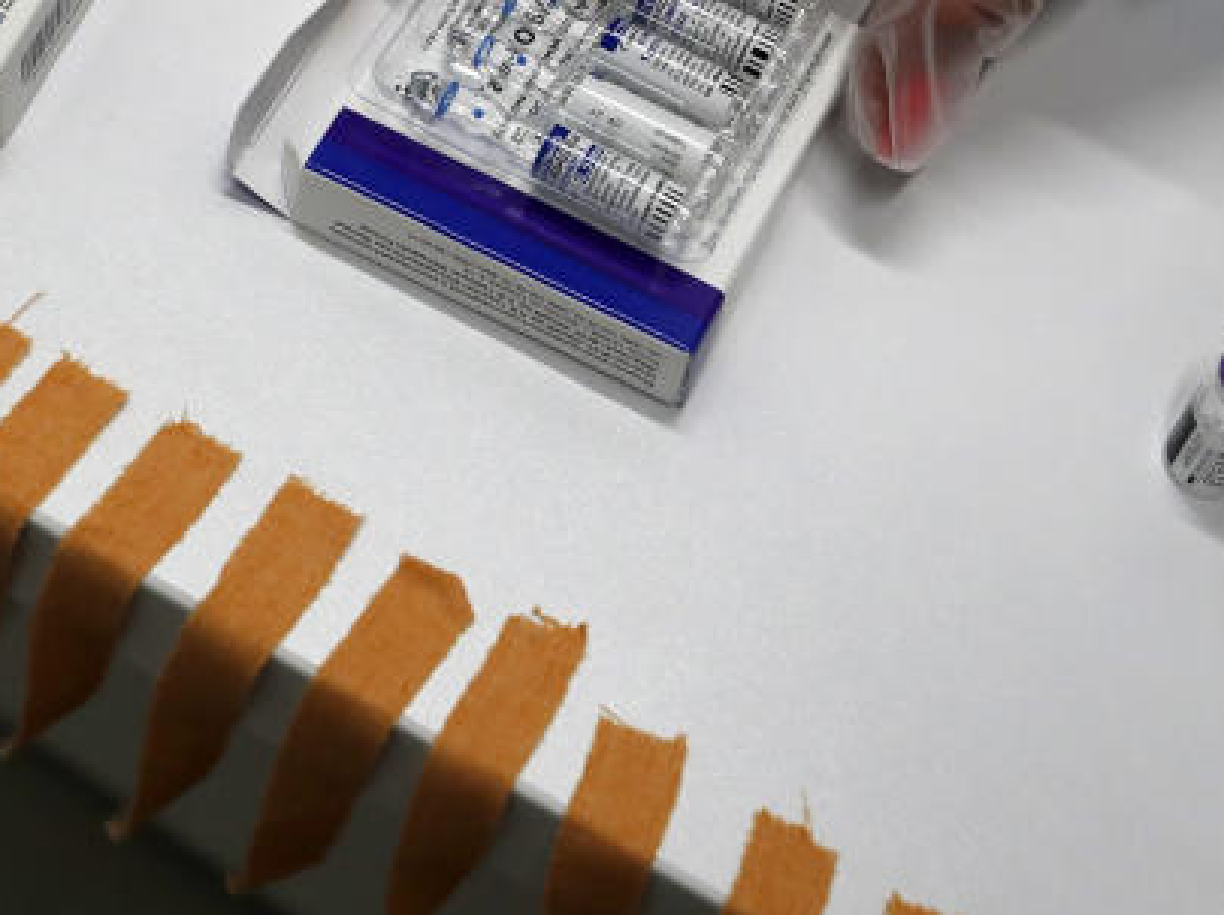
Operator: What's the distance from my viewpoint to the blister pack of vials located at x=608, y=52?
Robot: ~551 mm
